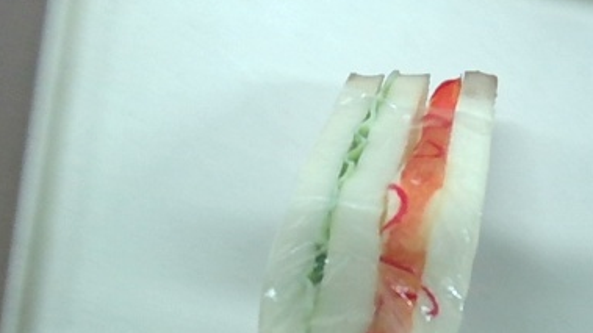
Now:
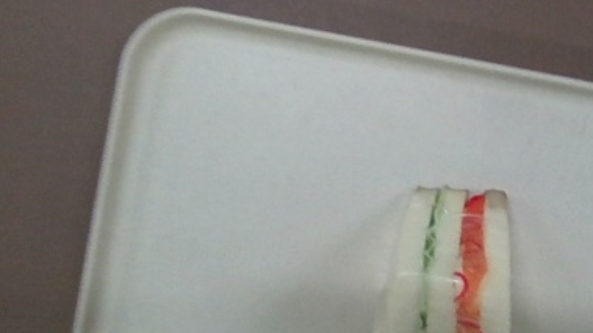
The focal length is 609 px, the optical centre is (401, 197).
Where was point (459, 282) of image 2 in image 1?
moved
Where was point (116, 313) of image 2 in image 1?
[64, 265]
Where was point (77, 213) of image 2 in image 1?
[12, 141]
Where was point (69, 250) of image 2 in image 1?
[3, 187]
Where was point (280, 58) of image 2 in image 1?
out of view
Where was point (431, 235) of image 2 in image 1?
moved
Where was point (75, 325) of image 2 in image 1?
[13, 280]
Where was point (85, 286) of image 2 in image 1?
[23, 232]
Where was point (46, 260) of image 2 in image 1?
out of view
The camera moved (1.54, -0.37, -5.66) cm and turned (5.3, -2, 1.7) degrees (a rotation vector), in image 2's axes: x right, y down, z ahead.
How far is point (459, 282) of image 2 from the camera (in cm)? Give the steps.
Same point in image 1: it moved, so can't triangulate
Estimated depth: about 25.0 cm
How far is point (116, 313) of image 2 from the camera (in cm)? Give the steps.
Same point in image 1: (64, 265)
Lens distortion: small
Corrected for the turn = (64, 265) rotated by (-5.3, 2, -1.7) degrees = (89, 331)
Parallax in x = 89 - 116 = -27 px
Pixels from centre = 89 - 401 = -312 px
Depth = (focal length * move right - pixels from centre * move ahead) / parallax = (609 * 1.54 - (-312) * (-5.66)) / (-27) = (937.86 - 1765.92) / (-27) = -828.06 / (-27) = 30.7 cm
